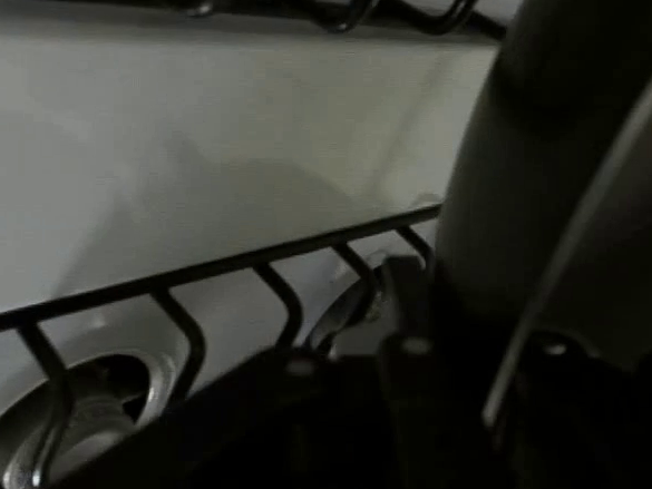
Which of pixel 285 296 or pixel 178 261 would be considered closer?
pixel 178 261

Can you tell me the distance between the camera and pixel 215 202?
0.292 meters

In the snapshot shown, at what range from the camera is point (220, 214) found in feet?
0.984

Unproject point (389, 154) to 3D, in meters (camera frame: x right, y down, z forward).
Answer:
(0.028, -0.040, 0.366)

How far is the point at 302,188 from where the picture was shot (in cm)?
33.2

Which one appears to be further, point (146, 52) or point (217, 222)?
point (217, 222)

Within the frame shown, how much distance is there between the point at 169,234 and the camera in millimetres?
285

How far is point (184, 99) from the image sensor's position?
0.800 ft

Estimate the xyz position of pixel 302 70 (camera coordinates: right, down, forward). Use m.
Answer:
(-0.008, -0.060, 0.278)

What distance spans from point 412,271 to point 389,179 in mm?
227

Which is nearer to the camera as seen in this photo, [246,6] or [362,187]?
[246,6]

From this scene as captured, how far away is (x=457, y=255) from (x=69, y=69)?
4.74 inches

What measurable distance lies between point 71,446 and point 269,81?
174 millimetres

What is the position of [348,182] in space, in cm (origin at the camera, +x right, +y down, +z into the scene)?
(0.9, -2.7, 35.6)

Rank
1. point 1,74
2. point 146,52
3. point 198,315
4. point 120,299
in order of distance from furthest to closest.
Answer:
point 198,315 → point 120,299 → point 146,52 → point 1,74

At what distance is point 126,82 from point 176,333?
145 millimetres

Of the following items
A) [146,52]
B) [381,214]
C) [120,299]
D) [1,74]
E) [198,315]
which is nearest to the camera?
[1,74]

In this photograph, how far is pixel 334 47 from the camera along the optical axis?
11.11 inches

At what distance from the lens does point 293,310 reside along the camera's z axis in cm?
38.8

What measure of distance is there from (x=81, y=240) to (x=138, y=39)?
0.231 ft

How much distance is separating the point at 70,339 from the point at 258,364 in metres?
0.187

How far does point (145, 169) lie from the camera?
25.2 cm

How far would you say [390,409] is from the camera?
106 millimetres
